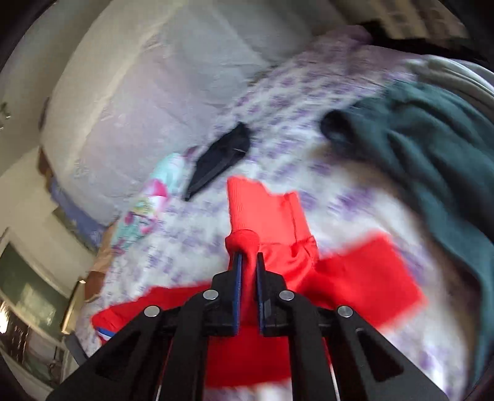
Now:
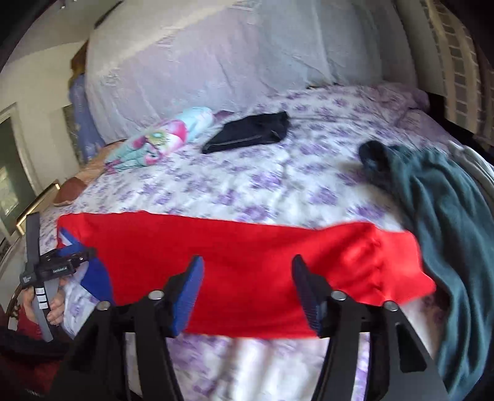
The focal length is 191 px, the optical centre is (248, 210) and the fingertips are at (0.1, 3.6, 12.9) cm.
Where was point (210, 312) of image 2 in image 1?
[229, 364]
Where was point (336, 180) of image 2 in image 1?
[311, 174]
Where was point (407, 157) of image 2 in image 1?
[370, 110]
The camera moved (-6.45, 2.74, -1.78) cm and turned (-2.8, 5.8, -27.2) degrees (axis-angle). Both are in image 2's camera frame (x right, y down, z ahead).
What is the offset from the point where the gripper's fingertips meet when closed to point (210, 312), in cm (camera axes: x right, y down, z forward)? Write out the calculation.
Match in image 1: (229, 364)
Lens distortion: too large to triangulate
Depth ≈ 15.0 cm
Right of the camera ≈ -3.4 cm
Down from the camera ≈ 9.0 cm
Offset = (right, down, depth) - fingertips = (-3.4, 9.0, 15.0) - (0.1, 3.6, 12.9) = (-3.5, 5.4, 2.1) cm
Would the fingertips close on that exact spot? no
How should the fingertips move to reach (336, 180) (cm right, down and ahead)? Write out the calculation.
Match in image 1: (311, 174)
Lens distortion: too large to triangulate
Depth ≈ 29.0 cm
Right of the camera ≈ 14.7 cm
Down from the camera ≈ -5.1 cm
Offset = (right, down, depth) - fingertips = (14.7, -5.1, 29.0) - (0.1, 3.6, 12.9) = (14.6, -8.7, 16.1) cm
Would the fingertips close on that exact spot? no
